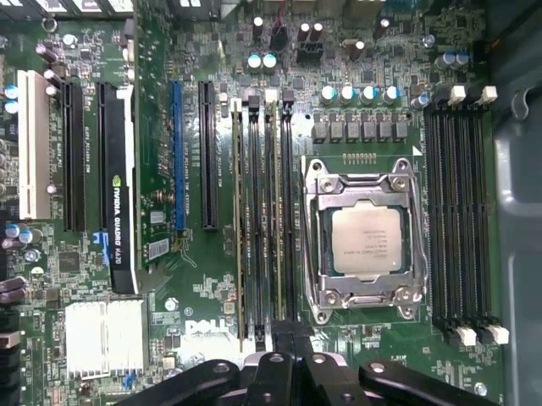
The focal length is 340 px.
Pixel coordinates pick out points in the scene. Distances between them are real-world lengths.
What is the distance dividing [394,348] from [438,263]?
6.1 cm

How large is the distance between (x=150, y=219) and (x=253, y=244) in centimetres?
7.5

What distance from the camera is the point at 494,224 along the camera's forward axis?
0.218 m

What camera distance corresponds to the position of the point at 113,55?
0.684 ft

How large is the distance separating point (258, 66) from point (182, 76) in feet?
0.160

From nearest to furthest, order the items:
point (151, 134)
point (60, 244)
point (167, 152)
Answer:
point (151, 134)
point (167, 152)
point (60, 244)

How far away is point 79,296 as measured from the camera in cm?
20.3

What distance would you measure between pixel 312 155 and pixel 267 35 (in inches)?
3.22

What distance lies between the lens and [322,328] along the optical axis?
0.691 ft

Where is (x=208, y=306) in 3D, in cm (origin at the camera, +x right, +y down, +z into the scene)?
(-3.8, 6.1, 20.7)

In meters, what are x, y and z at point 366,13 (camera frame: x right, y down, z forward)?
(0.058, -0.118, 0.200)

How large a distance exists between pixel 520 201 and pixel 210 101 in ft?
0.660

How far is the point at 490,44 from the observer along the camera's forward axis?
0.209m

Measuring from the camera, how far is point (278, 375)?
0.327ft

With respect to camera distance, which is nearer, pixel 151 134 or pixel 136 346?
pixel 151 134

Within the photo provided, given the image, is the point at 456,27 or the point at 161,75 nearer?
the point at 161,75

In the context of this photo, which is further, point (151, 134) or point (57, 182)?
point (57, 182)

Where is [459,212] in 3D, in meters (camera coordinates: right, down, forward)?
(0.123, 0.003, 0.216)

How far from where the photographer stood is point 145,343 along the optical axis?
0.200m

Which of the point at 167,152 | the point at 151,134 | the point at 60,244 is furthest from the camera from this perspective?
the point at 60,244

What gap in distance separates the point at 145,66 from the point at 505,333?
0.804ft

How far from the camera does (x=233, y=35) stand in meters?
0.213

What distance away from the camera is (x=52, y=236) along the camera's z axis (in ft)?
0.667
